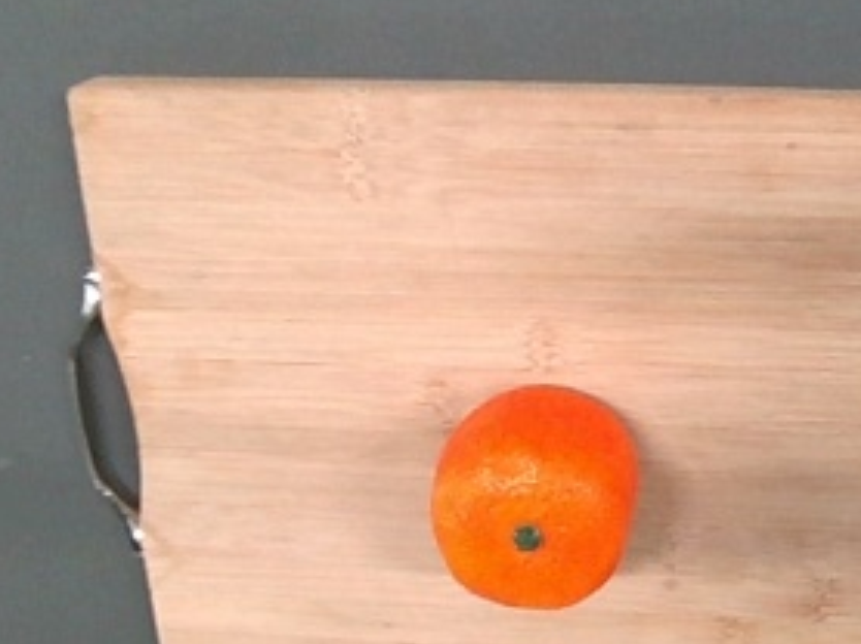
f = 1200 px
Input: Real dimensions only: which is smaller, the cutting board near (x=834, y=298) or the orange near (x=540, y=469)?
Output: The orange.
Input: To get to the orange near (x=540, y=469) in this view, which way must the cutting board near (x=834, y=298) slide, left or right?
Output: Left.
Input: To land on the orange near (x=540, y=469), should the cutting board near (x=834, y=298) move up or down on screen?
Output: Down.
